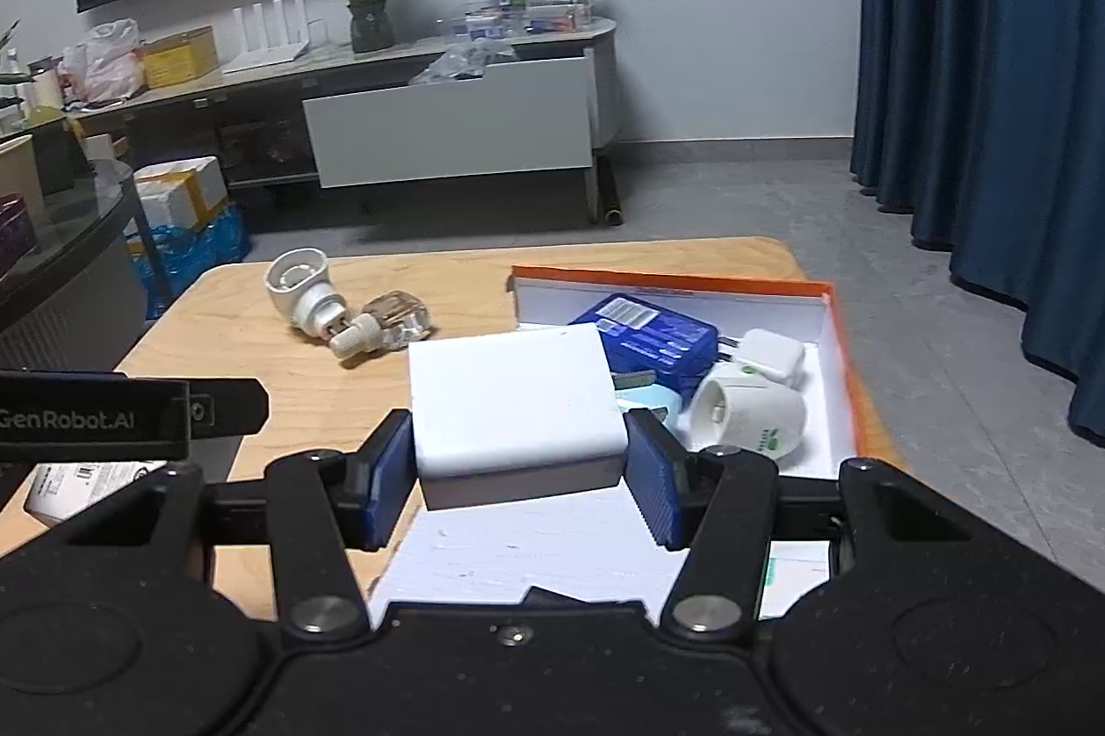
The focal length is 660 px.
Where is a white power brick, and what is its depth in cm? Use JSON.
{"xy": [516, 399], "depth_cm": 12.9}
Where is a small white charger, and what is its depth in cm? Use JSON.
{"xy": [767, 355], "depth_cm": 35.6}
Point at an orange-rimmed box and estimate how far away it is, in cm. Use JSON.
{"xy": [841, 346], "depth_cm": 33.3}
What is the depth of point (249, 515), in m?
0.087
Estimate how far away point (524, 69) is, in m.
1.183
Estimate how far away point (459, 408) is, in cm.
12.8
